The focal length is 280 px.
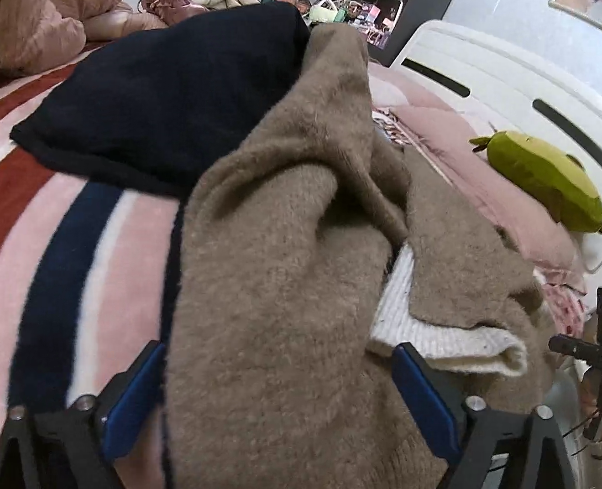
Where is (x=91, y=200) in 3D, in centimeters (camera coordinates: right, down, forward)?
(-12.6, -3.0, 13.4)

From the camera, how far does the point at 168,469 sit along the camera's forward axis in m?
0.068

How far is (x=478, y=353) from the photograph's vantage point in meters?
0.112

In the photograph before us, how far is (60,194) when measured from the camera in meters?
0.127

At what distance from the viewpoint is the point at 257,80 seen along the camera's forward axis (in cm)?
20.7

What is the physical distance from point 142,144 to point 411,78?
145.0cm

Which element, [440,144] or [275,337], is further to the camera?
[440,144]

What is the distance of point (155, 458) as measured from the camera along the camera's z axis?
6.9 cm

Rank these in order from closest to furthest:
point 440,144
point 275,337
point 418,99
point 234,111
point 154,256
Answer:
point 275,337 → point 154,256 → point 234,111 → point 440,144 → point 418,99

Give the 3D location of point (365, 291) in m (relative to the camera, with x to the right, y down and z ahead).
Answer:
(0.027, 0.019, 0.113)

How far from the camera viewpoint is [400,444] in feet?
0.329

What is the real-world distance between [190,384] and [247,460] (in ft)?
0.091

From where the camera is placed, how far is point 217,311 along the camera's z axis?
82mm

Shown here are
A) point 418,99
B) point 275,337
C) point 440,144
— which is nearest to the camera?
point 275,337

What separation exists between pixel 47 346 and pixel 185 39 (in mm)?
260

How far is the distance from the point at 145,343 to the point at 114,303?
0.025 m

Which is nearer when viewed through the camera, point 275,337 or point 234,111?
point 275,337

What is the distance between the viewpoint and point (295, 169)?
0.432 ft

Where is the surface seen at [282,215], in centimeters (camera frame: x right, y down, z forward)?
(-0.7, -1.1, 10.8)

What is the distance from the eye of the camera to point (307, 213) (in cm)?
11.3

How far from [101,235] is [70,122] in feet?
0.409

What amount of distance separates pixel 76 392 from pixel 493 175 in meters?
0.700

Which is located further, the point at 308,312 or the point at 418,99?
the point at 418,99
